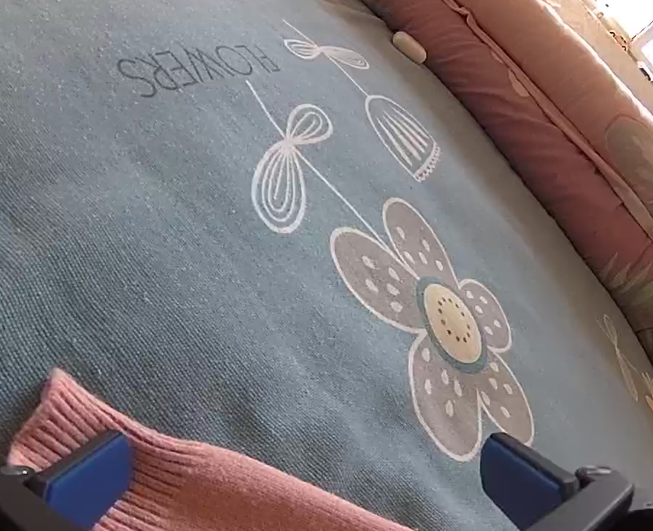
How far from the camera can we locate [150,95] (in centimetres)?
24.6

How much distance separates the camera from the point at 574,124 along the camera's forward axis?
0.68m

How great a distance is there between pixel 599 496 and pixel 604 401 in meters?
0.43

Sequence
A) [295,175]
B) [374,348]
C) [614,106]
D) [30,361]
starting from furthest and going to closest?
1. [614,106]
2. [295,175]
3. [374,348]
4. [30,361]

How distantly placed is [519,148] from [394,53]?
8.40 inches

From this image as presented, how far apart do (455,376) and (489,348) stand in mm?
54

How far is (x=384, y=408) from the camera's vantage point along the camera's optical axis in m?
0.23

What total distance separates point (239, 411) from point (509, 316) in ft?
0.85

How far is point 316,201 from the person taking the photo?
0.962 ft

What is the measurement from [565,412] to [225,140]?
0.30m

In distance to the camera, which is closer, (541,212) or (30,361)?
(30,361)

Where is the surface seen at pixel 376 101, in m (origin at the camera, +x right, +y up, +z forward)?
(0.043, 0.142, 0.449)

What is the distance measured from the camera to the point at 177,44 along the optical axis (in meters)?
0.29

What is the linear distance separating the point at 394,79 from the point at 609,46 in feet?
6.24

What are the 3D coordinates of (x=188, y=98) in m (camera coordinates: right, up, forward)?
(-0.071, 0.088, 0.266)

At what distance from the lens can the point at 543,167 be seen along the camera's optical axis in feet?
2.23

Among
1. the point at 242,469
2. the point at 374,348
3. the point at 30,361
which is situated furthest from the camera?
the point at 374,348

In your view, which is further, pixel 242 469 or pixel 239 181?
pixel 239 181

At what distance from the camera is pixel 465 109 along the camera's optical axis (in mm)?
697

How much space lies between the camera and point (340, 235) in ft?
0.96

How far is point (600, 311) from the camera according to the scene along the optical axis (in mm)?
606

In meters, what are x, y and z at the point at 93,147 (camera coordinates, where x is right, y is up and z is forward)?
(-0.094, 0.050, 0.203)

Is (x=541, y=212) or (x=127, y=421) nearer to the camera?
(x=127, y=421)
